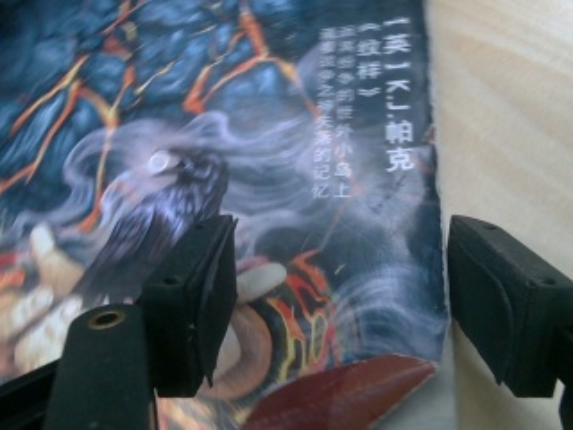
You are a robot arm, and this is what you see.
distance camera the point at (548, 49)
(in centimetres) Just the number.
12
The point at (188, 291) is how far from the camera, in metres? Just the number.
0.07
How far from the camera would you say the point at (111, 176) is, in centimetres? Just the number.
13
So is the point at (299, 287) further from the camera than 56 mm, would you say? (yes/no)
yes
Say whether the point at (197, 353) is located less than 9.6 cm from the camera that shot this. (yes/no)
yes
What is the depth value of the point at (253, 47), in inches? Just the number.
5
